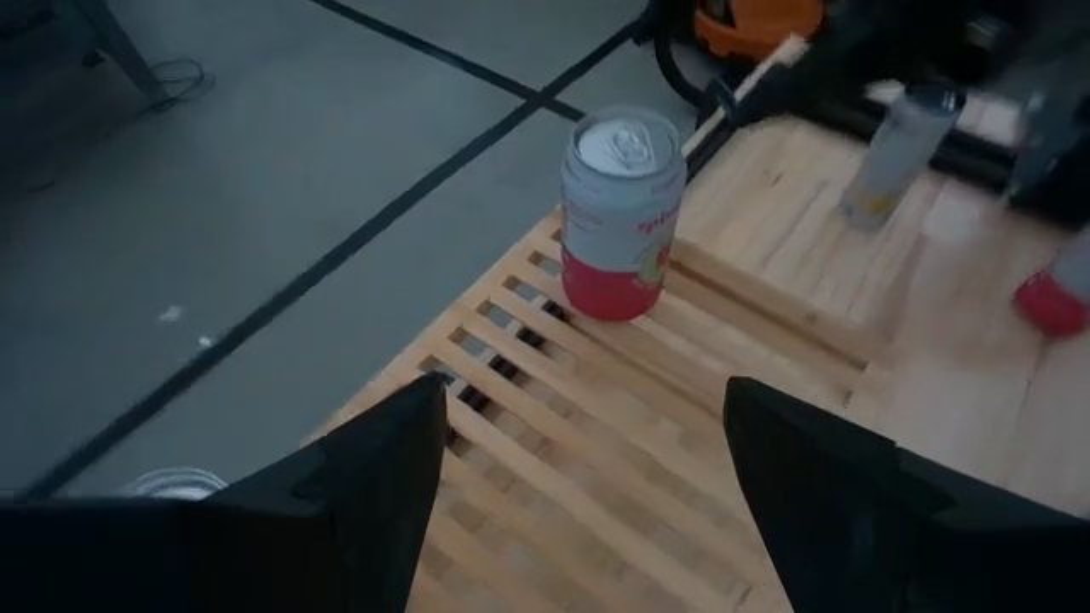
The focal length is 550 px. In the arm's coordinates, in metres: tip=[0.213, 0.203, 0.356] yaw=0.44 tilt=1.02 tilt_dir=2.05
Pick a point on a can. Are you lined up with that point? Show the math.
Can: at (622, 171)
Where the gripper would land, going straight down: below the picture
Error right in the picture ≈ 0.022 m
Error up in the picture ≈ 0.171 m
Picture right, in the arm's axes = (cos(yaw), sin(yaw)) = (cos(0.44), sin(0.44)) = (0.905, 0.426)
Picture up, in the arm's axes = (-sin(yaw), cos(yaw)) = (-0.426, 0.905)
Move = error right × picture right + error up × picture up = 0.022 × (0.905, 0.426) + 0.171 × (-0.426, 0.905) = (-0.053, 0.164) m
New position = tip + move = (0.213, 0.203) + (-0.053, 0.164) = (0.160, 0.367) m
Distance to move = √((-0.053)² + 0.164²) = 0.172 m
Lined up (within 0.02 m)? 0.172 ≥ 0.02, so no
